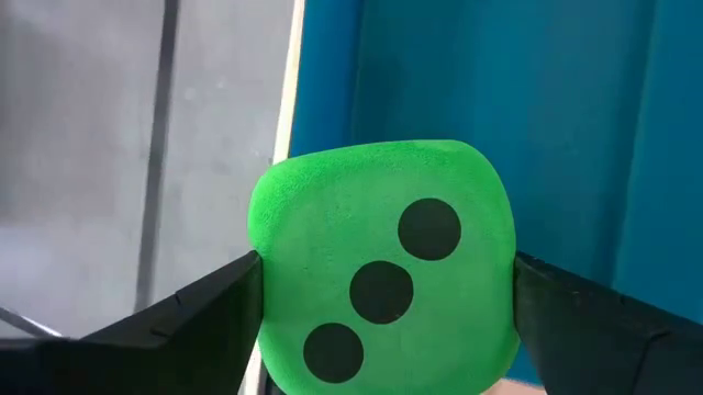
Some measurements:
1. I'd like the distance from the camera to the bright green die seen at column 382, row 282.
[a] 0.10m
[b] 0.18m
[a] 0.10m
